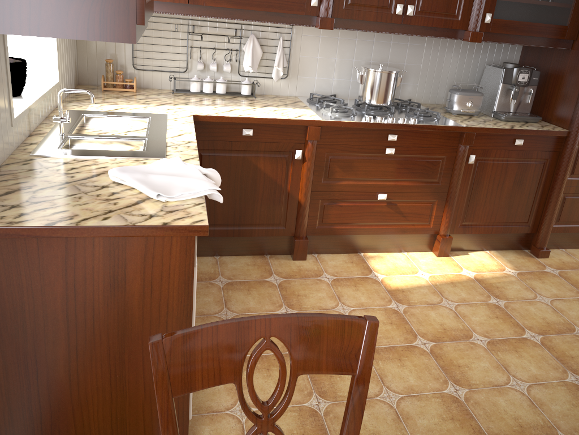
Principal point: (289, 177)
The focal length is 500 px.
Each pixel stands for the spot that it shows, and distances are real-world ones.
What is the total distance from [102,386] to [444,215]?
2160mm

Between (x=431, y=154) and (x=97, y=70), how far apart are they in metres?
1.94

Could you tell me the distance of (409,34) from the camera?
2.68 metres

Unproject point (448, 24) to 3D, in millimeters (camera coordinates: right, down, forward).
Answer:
(857, -825, 2692)

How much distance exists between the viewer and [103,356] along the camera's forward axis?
4.52 ft

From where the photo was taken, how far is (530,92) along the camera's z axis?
3061 millimetres

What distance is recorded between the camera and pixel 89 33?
1.11 meters

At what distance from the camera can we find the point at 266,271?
268 cm

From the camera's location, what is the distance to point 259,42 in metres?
2.97

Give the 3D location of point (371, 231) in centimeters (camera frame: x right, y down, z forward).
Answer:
(48, 32, 291)

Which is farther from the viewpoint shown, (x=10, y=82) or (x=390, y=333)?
(x=390, y=333)

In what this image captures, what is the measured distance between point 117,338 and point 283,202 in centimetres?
146

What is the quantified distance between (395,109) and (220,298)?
152cm

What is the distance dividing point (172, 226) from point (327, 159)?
1.52 meters

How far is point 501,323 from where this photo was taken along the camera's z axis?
2.43m

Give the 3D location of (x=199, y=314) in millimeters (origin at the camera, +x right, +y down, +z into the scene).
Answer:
(-407, 622, 2270)

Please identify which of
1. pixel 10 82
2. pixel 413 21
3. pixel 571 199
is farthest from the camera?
pixel 571 199

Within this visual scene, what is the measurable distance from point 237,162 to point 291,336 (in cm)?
188

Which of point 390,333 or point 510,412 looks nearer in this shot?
point 510,412

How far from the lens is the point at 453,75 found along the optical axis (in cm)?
331

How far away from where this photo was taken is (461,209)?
9.81 feet

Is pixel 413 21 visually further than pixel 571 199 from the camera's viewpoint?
No

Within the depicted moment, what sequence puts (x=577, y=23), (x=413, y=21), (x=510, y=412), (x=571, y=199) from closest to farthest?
1. (x=510, y=412)
2. (x=413, y=21)
3. (x=577, y=23)
4. (x=571, y=199)
